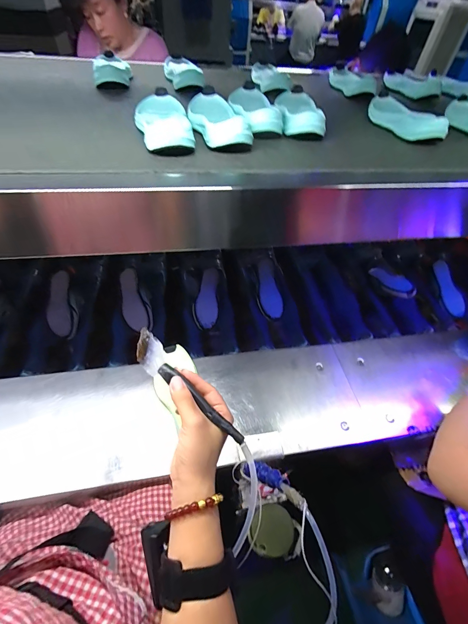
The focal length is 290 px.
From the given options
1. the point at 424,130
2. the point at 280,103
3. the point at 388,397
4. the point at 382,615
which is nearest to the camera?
the point at 424,130

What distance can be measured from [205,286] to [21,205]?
0.46 meters

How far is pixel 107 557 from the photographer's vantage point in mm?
432

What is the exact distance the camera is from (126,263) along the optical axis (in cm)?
95.8

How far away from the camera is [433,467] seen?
1.405 feet

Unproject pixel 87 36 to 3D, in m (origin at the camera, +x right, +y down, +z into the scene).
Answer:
(-0.574, -1.080, 1.135)

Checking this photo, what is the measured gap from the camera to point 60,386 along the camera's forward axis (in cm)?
62.4

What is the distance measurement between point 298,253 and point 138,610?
3.000 feet

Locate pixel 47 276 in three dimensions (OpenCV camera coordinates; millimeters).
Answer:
(-593, -112, 918)

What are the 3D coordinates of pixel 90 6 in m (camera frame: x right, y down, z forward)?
(-0.505, -1.075, 1.020)

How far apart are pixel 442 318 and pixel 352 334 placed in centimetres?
36.3

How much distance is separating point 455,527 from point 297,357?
16.66 inches

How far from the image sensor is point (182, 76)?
25.59 inches

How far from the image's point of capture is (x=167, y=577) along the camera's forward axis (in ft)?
0.85

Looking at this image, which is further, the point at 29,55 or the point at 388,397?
the point at 29,55

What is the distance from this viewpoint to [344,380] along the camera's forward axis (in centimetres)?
69.1

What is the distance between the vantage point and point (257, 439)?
0.58 meters

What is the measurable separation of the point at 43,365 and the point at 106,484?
445mm

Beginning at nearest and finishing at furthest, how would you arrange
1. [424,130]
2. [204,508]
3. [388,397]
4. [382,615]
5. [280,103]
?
[204,508]
[424,130]
[280,103]
[388,397]
[382,615]

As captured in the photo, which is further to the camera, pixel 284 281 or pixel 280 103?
pixel 284 281

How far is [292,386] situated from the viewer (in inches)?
25.99

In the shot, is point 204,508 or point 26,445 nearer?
point 204,508

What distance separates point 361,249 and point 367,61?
0.79 m
